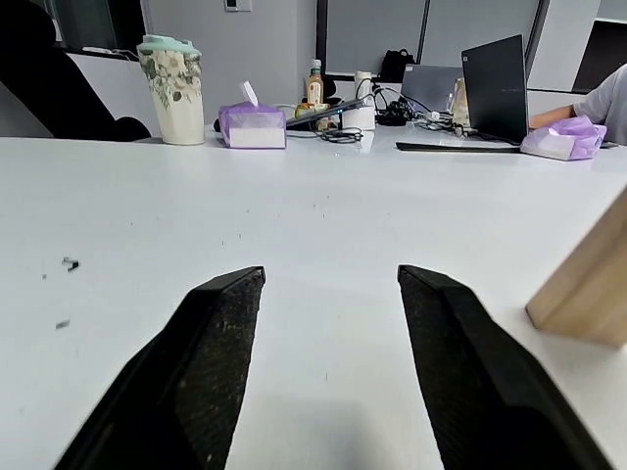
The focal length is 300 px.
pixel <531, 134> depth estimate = 591 mm.
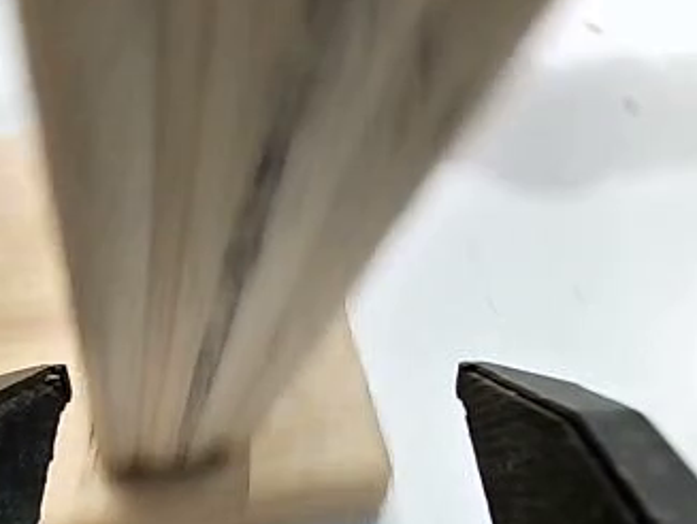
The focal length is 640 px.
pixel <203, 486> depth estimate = 145 mm.
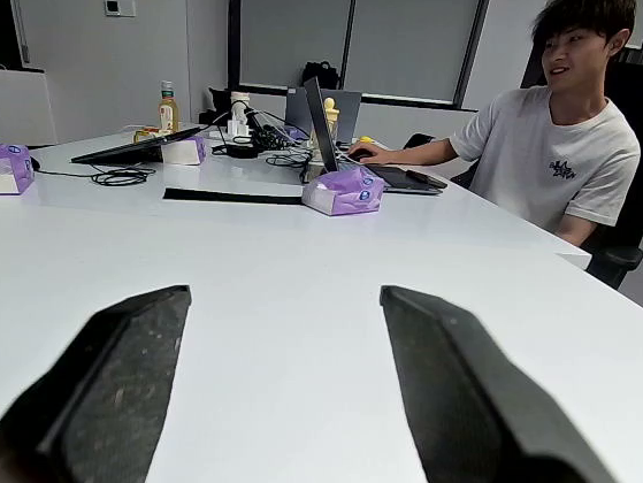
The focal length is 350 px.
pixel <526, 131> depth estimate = 998 mm.
